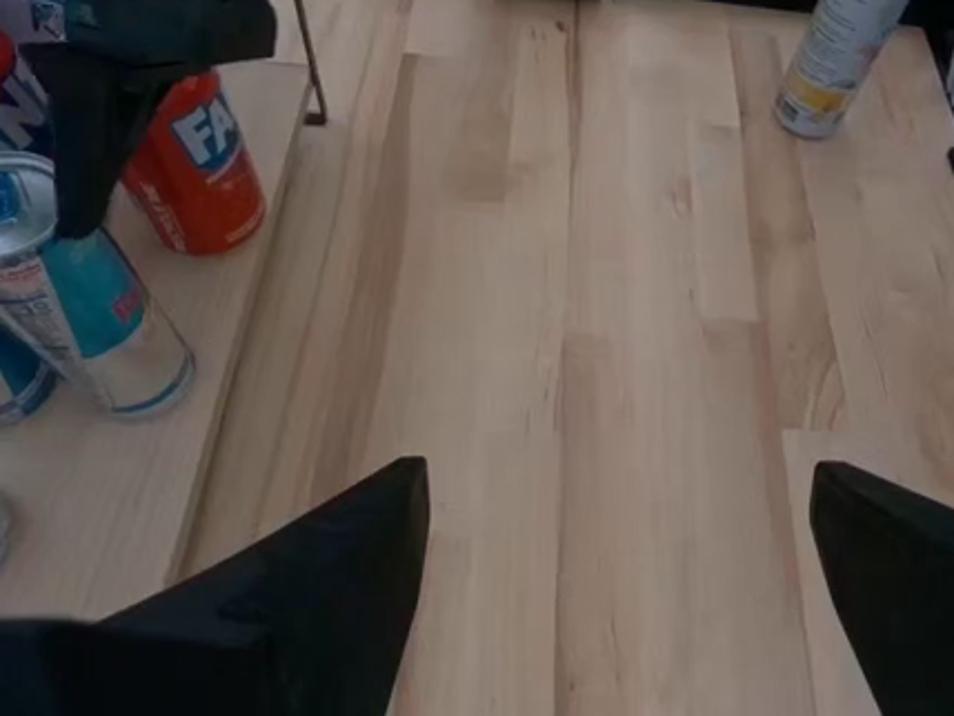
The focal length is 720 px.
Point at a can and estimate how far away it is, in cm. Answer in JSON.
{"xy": [58, 287], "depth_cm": 27.5}
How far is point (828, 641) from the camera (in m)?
0.395
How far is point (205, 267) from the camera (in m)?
0.411
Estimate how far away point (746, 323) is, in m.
0.494
